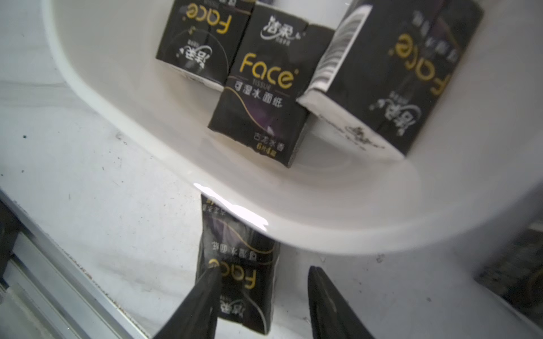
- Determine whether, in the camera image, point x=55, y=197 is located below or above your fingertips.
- above
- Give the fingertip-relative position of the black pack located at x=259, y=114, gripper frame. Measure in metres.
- 0.004 m left, then 0.069 m up, then 0.031 m forward
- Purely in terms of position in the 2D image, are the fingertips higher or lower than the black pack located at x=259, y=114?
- lower
